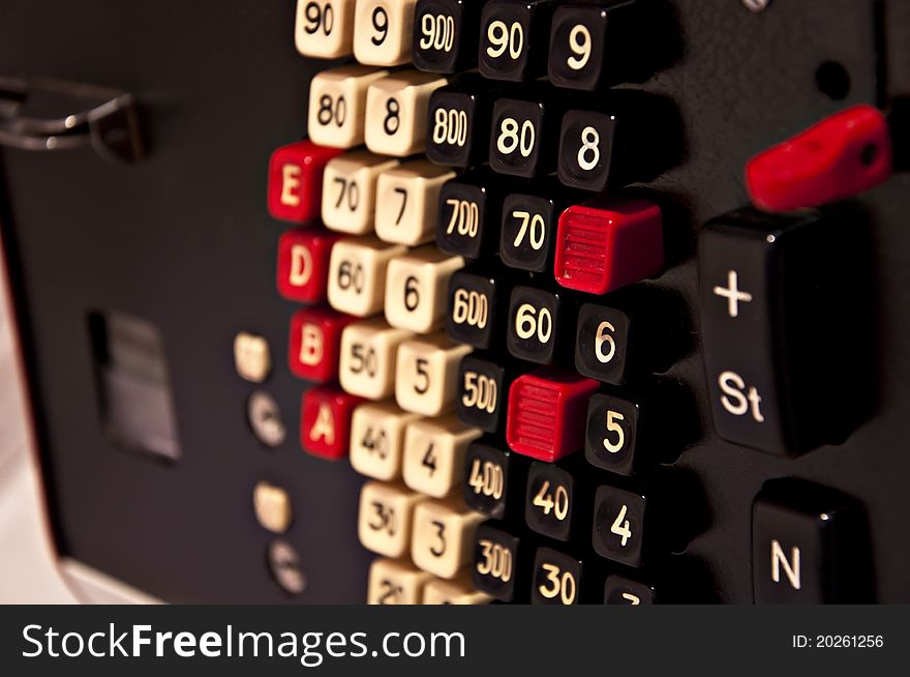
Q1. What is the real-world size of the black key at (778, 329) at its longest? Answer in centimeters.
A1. about 3.5 centimeters

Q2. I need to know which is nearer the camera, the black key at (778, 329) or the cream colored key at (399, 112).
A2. the black key

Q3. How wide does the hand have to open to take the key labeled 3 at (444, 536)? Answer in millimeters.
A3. about 11 millimeters

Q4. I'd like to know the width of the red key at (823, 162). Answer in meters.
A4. about 0.011 meters

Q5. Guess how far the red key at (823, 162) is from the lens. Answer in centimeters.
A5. about 27.8 centimeters

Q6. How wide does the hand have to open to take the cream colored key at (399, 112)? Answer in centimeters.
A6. about 1.1 centimeters

